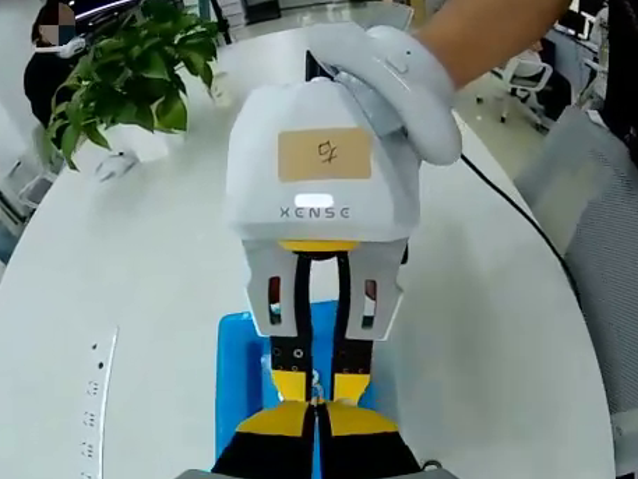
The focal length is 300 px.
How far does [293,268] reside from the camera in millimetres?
152

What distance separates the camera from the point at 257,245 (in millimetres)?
150

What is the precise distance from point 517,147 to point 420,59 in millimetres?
2056

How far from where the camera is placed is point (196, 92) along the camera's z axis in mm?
806

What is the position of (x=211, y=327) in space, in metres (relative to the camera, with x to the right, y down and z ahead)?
(-0.116, 0.093, 0.293)

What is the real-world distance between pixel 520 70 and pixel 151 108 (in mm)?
2194

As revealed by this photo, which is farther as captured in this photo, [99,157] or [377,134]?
[99,157]

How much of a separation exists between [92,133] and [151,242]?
0.277 m

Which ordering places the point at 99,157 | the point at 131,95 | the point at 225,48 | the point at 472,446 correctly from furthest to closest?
the point at 225,48 → the point at 99,157 → the point at 131,95 → the point at 472,446

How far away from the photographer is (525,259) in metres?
0.290

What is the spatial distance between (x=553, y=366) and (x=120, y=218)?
66.8 centimetres

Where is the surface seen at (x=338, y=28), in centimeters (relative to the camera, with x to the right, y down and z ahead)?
(0.6, -6.9, 7.8)

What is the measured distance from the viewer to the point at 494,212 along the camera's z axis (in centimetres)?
33.9

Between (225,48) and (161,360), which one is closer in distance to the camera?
(161,360)

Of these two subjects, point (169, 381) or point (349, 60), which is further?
point (169, 381)

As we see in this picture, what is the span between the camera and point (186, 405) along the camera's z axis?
0.239 m

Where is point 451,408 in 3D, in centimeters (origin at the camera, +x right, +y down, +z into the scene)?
(11.8, 14.5, 20.8)

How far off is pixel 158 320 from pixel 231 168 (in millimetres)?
298

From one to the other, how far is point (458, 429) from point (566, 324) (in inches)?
6.76

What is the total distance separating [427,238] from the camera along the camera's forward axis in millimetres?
328

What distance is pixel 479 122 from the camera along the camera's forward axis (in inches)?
70.62

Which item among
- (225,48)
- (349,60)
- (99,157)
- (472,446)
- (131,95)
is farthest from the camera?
(225,48)

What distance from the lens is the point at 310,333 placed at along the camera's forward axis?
16.1 cm
